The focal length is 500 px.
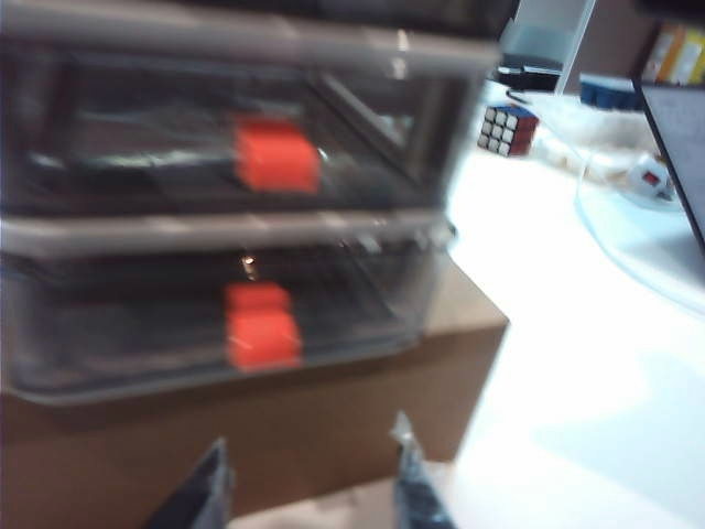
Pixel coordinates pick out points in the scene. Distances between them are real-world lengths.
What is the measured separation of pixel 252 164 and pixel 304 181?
0.042 ft

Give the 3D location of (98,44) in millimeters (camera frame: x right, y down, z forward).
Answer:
(-52, -43, 98)

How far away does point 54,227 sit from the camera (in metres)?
0.12

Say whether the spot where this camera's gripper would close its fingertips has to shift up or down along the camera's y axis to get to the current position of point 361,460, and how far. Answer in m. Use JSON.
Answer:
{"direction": "down", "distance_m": 0.047}

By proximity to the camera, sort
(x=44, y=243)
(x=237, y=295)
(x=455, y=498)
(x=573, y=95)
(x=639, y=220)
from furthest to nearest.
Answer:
1. (x=573, y=95)
2. (x=639, y=220)
3. (x=455, y=498)
4. (x=237, y=295)
5. (x=44, y=243)

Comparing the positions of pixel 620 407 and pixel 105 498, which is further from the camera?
pixel 620 407

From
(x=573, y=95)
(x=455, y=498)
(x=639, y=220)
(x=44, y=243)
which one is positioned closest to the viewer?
(x=44, y=243)

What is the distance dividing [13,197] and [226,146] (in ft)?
0.16

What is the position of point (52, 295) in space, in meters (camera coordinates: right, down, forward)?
(-0.078, 0.008, 0.127)

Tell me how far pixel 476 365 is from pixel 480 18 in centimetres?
13.5

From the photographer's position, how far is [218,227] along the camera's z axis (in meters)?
0.13

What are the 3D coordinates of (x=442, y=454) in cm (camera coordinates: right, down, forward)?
(3.9, 9.1, 24.2)

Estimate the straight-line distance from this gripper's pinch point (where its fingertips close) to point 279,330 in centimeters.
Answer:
5.9

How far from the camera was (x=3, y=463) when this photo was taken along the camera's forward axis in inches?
6.01

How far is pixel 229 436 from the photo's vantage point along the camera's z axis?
18.2cm

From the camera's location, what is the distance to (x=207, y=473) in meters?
0.09

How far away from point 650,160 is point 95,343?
671 millimetres

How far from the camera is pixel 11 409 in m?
0.14

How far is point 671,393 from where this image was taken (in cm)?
33.0

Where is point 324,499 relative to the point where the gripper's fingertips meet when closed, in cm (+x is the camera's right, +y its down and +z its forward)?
(-0.8, 6.8, 13.3)

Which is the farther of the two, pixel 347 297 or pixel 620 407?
pixel 620 407

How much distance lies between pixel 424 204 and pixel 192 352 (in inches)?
3.33

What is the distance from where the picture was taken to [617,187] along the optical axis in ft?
2.18

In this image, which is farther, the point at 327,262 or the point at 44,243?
the point at 327,262

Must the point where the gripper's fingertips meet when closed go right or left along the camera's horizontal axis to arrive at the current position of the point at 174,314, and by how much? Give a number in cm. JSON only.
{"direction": "left", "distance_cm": 4.4}

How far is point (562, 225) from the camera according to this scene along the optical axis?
55.3cm

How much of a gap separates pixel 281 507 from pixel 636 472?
0.19 metres
